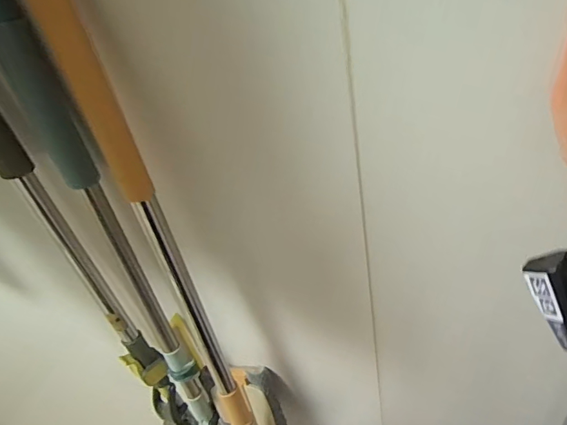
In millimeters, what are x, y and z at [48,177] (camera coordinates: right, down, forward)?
(-251, -35, 528)

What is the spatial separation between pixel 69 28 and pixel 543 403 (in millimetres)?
695

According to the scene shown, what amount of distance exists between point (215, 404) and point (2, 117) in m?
0.528

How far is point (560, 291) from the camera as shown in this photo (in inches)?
10.10

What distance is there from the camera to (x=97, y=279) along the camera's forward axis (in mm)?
624

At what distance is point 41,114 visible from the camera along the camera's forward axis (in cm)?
47.1

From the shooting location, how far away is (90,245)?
601 mm

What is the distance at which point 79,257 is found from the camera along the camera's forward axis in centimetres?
59.6

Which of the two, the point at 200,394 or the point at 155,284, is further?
the point at 200,394

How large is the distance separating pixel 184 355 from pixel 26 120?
366 mm

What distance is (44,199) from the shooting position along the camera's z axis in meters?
0.538

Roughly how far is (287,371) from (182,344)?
16.6cm

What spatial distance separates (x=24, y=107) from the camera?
0.467 m

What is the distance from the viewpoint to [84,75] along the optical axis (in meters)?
0.400

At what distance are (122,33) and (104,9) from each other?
0.019 m

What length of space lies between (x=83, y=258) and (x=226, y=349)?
248 millimetres

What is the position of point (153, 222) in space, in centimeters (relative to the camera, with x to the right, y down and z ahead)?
(-12.4, 1.4, 45.7)

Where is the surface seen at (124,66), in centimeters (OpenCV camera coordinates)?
(-12.7, -11.9, 39.5)

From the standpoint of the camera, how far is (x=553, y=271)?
0.848 feet
